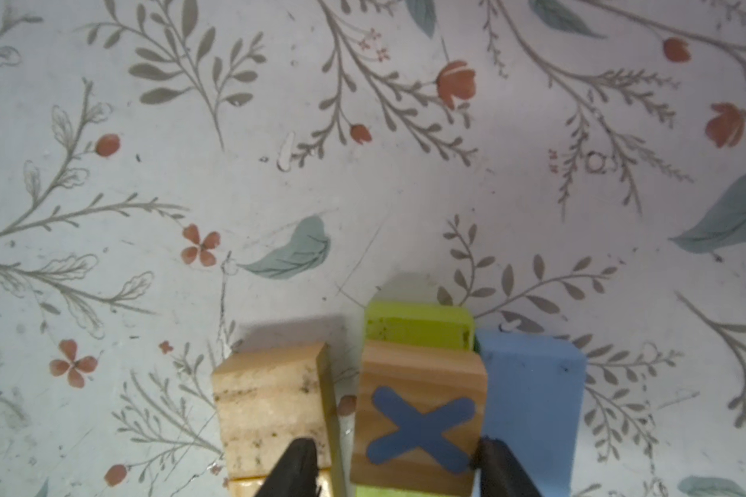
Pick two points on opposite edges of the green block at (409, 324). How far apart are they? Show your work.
Actual span ≈ 2.9 cm
Endpoints: (364, 322), (475, 328)
Span in pixels = √((475 − 364)² + (328 − 322)²) = 111 px
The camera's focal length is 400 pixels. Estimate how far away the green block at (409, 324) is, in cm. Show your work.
Distance = focal length × actual span / span in pixels = 400 × 2.9 / 111 = 10.5 cm
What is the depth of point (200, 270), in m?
0.121
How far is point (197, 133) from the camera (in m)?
0.117
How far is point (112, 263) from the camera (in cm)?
12.1
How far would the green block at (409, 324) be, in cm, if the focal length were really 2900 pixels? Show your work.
Distance = focal length × actual span / span in pixels = 2900 × 2.9 / 111 = 75.8 cm
